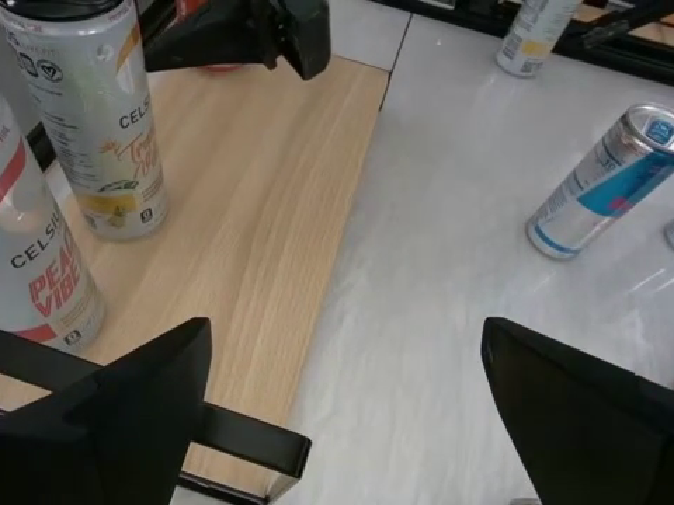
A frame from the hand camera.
<question>Can you measure the point at (570, 327) to the point at (157, 84) (cm)?</question>
<answer>around 40.9 cm</answer>
<question>What's the 3D distance the point at (250, 55) to the point at (344, 213) (cm)?</question>
<answer>around 13.2 cm</answer>
<question>Estimate the real-world distance between the point at (315, 415) and the point at (311, 219). Answer in cm.</question>
<answer>around 13.8 cm</answer>
<question>What's the distance from my viewpoint to the point at (311, 219) (cm)?</question>
<answer>around 33.6 cm</answer>
<question>Which is at a greater distance from the camera, the point at (570, 327) or the point at (315, 415)?</question>
<answer>the point at (570, 327)</answer>
